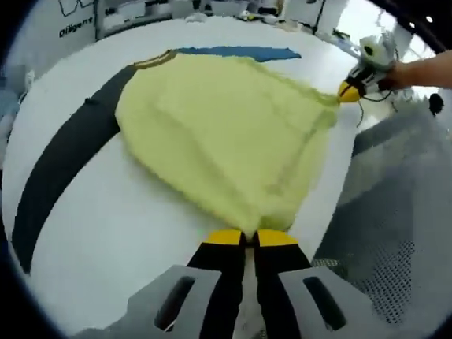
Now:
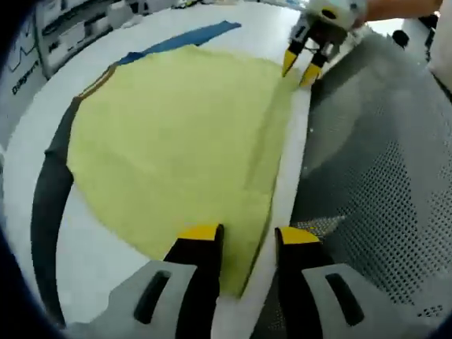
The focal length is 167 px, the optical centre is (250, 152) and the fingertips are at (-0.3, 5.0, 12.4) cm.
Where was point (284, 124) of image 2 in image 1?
[317, 155]
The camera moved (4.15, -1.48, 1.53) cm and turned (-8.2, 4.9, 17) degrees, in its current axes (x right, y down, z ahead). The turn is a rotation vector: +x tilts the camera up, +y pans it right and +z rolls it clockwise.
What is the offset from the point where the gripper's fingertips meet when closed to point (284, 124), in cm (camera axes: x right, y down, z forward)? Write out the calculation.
Match in image 1: (317, 155)
Lens distortion: too large to triangulate
Estimated depth ≈ 20.9 cm
Right of the camera ≈ 4.4 cm
Down from the camera ≈ -3.6 cm
From the fingertips = (right, down, depth) - fingertips = (4.4, -3.6, 20.9) - (-0.3, 5.0, 12.4) = (4.7, -8.6, 8.5) cm
Is that point where the fingertips would close? no
